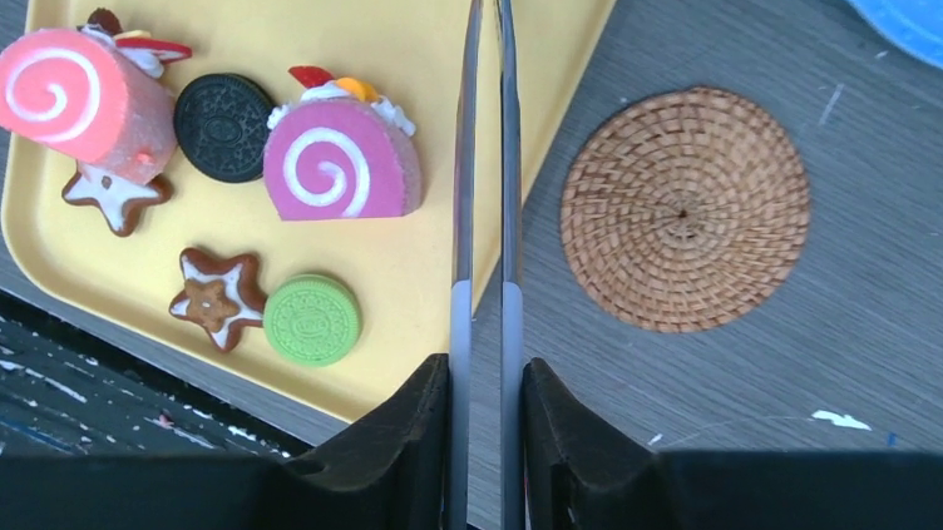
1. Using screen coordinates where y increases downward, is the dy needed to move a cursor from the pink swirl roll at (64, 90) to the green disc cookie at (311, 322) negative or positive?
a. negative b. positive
b
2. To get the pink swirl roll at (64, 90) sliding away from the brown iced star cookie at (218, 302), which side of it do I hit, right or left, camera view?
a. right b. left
a
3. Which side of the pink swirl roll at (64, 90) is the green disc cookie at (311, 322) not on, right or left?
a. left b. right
a
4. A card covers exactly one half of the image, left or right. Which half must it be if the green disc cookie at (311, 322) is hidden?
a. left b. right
a
